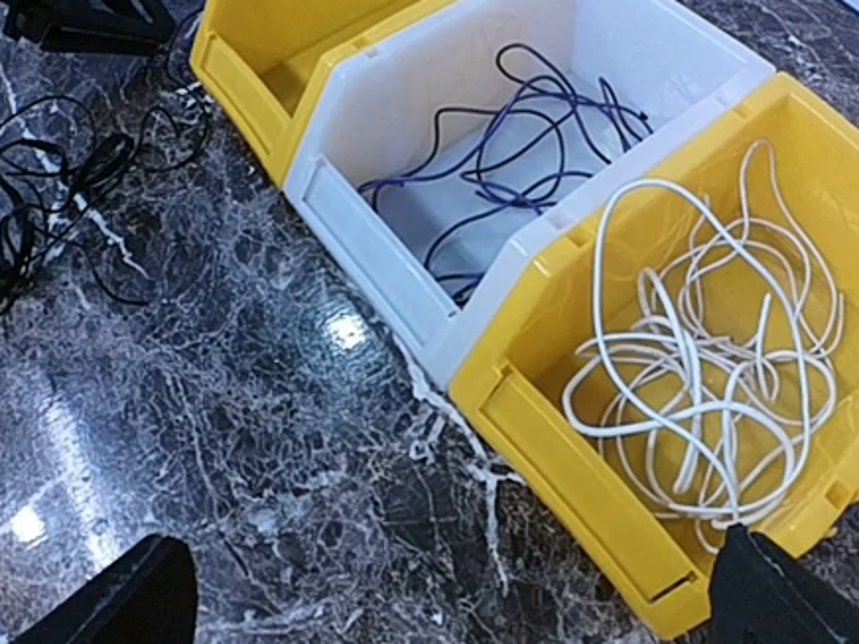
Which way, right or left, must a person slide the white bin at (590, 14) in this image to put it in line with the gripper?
Left.
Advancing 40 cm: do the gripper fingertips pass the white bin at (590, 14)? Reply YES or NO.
YES.
